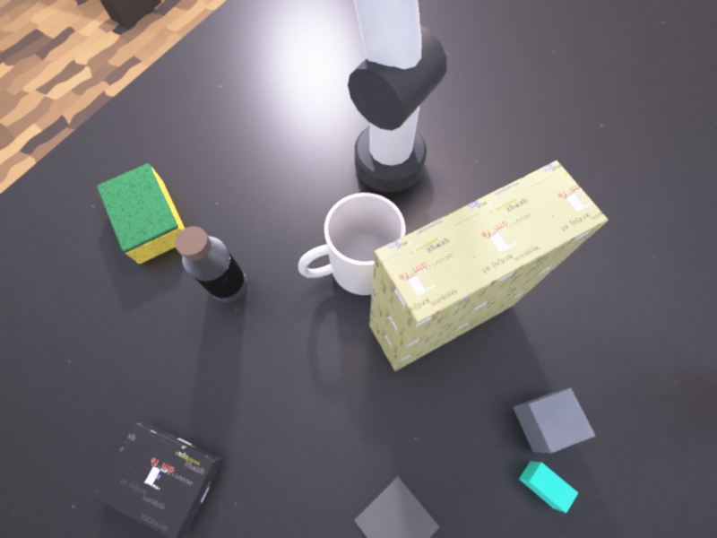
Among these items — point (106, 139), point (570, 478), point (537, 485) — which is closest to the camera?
point (537, 485)

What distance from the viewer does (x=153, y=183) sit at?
51.5cm

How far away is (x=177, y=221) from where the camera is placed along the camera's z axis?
1.656 feet

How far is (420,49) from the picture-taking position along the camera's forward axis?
40.1cm

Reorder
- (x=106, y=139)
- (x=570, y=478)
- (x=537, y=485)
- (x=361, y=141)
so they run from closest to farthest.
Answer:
(x=537, y=485), (x=570, y=478), (x=361, y=141), (x=106, y=139)

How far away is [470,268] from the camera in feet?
0.942

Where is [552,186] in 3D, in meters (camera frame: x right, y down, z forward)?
(0.144, -0.061, 0.311)

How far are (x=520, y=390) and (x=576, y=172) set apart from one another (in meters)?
0.304

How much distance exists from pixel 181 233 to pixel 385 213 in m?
0.210

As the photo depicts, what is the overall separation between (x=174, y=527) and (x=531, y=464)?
34.8 centimetres

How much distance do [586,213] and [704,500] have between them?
34.2 centimetres

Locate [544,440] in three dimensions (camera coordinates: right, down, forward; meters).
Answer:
(0.176, 0.163, 0.398)

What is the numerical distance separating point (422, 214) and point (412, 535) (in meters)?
0.355

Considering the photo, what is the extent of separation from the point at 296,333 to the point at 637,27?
709mm

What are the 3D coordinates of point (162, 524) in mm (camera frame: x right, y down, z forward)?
(-181, 236, 389)

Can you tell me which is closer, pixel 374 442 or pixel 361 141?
pixel 374 442

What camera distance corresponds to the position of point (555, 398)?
0.409m

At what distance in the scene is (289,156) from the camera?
1.892ft

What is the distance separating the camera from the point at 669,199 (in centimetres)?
54.6

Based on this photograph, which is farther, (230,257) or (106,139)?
(106,139)

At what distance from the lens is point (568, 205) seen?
30.5 centimetres

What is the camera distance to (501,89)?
619 mm

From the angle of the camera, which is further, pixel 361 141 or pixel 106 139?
pixel 106 139
